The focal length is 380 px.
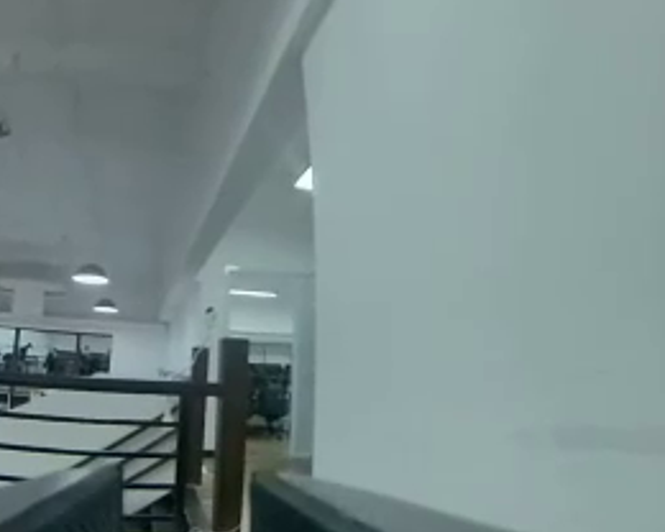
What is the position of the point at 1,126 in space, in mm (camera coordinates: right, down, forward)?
(-2593, -1225, 2247)

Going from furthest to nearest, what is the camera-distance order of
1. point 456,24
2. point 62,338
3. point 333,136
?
point 62,338, point 333,136, point 456,24

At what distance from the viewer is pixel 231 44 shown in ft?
7.011

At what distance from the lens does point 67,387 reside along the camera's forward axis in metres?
1.663

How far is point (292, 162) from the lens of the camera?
381.1cm

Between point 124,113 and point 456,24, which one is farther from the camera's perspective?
point 124,113

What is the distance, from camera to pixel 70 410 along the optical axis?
239.4 centimetres

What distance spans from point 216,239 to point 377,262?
2.608 m

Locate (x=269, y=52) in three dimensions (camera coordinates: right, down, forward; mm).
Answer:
(-204, -853, 1428)

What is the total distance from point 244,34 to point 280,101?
0.699m

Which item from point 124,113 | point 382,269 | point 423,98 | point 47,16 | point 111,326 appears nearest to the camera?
point 423,98

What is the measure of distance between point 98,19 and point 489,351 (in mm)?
3255

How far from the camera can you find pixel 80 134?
3.478m

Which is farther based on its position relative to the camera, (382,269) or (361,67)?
(361,67)

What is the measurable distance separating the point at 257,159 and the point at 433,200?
4.831 feet

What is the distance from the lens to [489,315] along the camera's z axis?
1.861ft

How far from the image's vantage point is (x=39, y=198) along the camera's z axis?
4.497 meters

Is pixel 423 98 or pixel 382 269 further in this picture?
pixel 382 269

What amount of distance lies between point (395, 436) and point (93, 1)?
3.189m

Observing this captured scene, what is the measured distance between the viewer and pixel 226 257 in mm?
4892

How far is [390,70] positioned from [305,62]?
55.7 cm

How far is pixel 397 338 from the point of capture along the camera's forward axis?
0.748 meters

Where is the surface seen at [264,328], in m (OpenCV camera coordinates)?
(-0.939, 0.902, 5.438)
